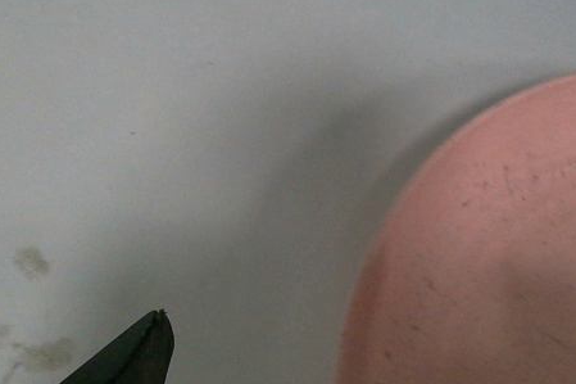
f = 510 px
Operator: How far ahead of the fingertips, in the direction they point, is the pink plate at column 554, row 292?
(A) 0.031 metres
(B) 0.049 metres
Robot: (B)
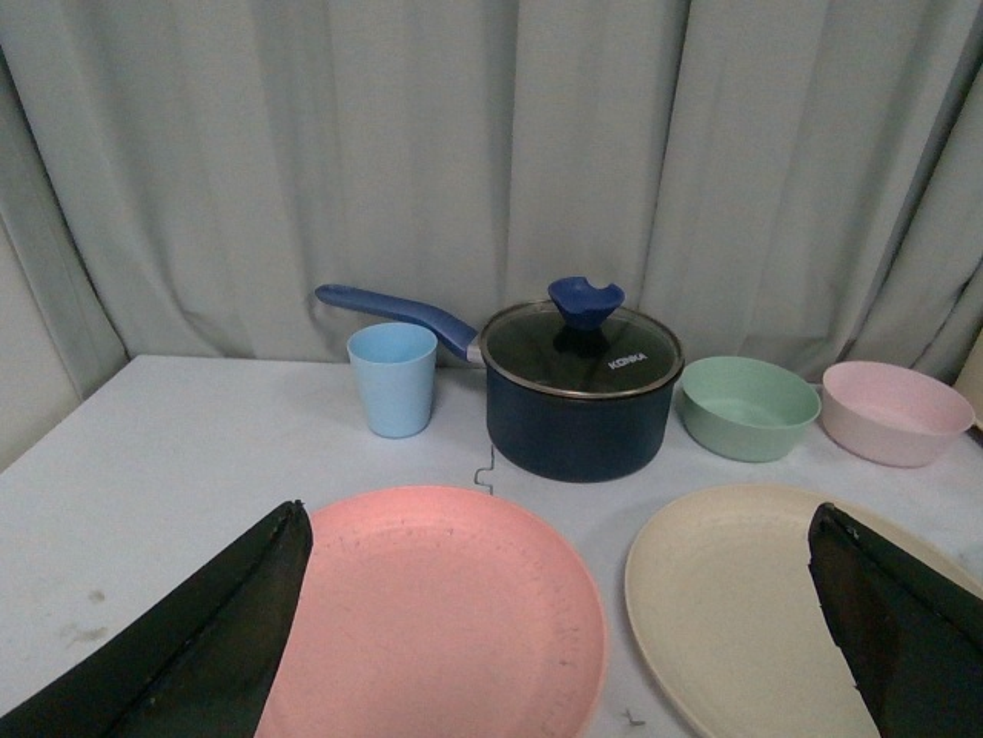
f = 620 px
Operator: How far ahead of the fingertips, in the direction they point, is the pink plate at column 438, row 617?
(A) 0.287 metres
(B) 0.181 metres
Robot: (B)
